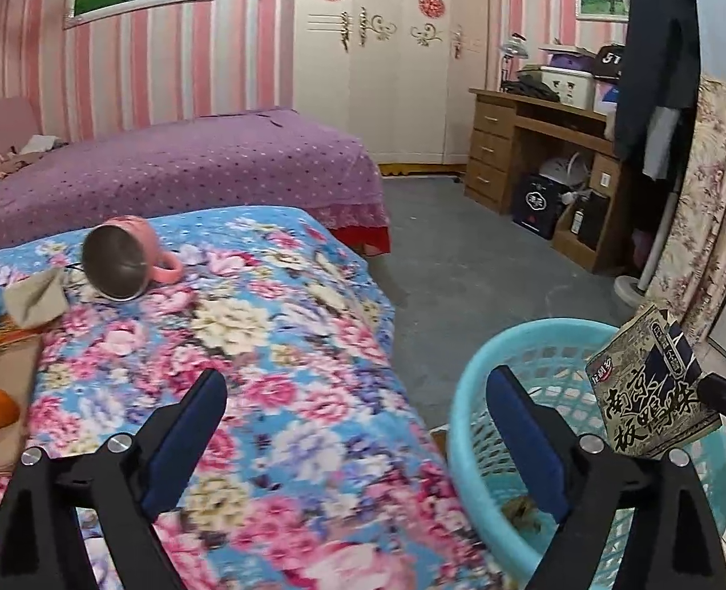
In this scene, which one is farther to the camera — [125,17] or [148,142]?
[125,17]

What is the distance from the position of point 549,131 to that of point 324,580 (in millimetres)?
1925

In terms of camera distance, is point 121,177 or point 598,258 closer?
point 121,177

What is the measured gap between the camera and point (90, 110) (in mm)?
1905

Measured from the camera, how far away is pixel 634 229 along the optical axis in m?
1.34

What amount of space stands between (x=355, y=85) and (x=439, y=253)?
143.6 centimetres

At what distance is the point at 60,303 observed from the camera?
0.782ft

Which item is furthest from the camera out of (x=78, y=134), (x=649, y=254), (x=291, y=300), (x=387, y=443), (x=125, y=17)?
(x=78, y=134)

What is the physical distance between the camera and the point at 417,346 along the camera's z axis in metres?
1.01

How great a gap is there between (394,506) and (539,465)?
10.8 centimetres

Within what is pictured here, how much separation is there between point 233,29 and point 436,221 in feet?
7.18

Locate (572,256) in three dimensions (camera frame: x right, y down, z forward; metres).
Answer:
(1.049, -0.180, 1.541)

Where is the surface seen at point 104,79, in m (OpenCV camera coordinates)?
(-2.038, -1.674, 1.824)

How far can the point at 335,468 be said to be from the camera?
0.17 meters

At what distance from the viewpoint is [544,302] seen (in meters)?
1.23

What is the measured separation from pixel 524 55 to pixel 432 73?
2.544 ft

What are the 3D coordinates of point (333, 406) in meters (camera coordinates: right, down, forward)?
(-0.018, 0.068, 0.208)

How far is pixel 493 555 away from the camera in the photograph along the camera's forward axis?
13.1cm

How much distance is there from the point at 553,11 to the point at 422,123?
4.577 feet

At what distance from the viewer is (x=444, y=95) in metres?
2.36

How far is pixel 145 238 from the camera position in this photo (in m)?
0.28

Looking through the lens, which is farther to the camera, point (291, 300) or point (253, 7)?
point (253, 7)

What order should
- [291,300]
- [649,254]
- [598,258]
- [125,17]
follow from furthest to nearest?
[125,17]
[598,258]
[649,254]
[291,300]
